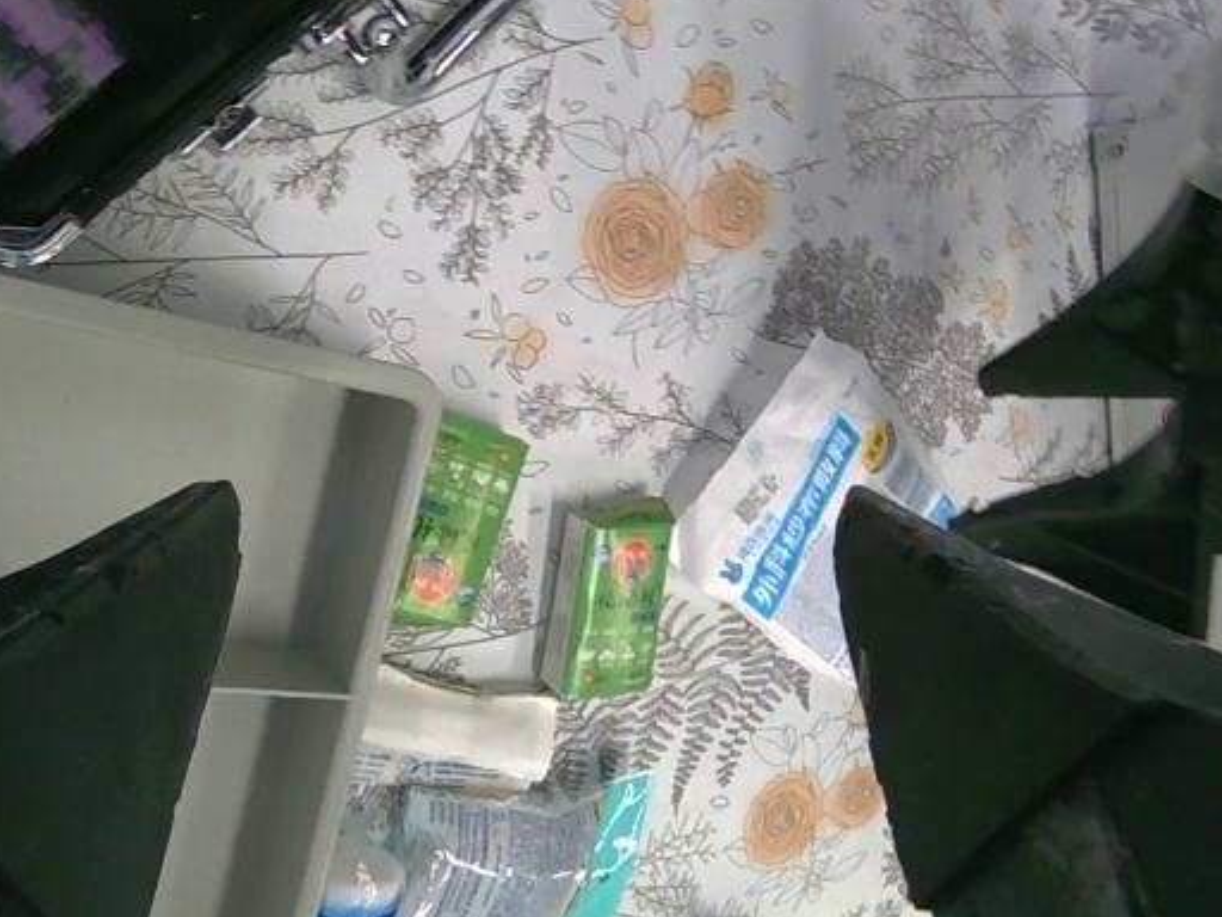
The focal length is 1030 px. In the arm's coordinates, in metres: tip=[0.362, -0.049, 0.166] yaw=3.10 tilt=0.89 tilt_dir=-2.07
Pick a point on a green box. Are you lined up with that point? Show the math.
Green box: pixel (602, 598)
Spot straight below the gripper: (266, 393)
Offset right in the image ≈ 0.100 m
Offset up in the image ≈ -0.069 m
Image right, in the arm's axes = (cos(yaw), sin(yaw)) = (cos(3.10), sin(3.10)) = (-0.999, 0.042)
Image up, in the arm's axes = (-sin(yaw), cos(yaw)) = (-0.042, -0.999)
Move = offset right × image right + offset up × image up = 0.100 × (-0.999, 0.042) + (-0.069) × (-0.042, -0.999) = (-0.097, 0.073) m
Goal = tip + move = (0.362, -0.049) + (-0.097, 0.073) = (0.265, 0.024) m
Distance to move = √((-0.097)² + 0.073²) = 0.121 m
Lined up (within 0.02 m)? 0.121 ≥ 0.02, so no
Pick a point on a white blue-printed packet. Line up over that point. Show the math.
White blue-printed packet: pixel (829, 442)
Spot straight below the gripper: (266, 393)
Offset right in the image ≈ 0.193 m
Offset up in the image ≈ -0.026 m
Image right, in the arm's axes = (cos(yaw), sin(yaw)) = (cos(3.10), sin(3.10)) = (-0.999, 0.042)
Image up, in the arm's axes = (-sin(yaw), cos(yaw)) = (-0.042, -0.999)
Move = offset right × image right + offset up × image up = 0.193 × (-0.999, 0.042) + (-0.026) × (-0.042, -0.999) = (-0.192, 0.034) m
Goal = tip + move = (0.362, -0.049) + (-0.192, 0.034) = (0.170, -0.015) m
Distance to move = √((-0.192)² + 0.034²) = 0.195 m
Lined up already (within 0.02 m)? 0.195 ≥ 0.02, so no
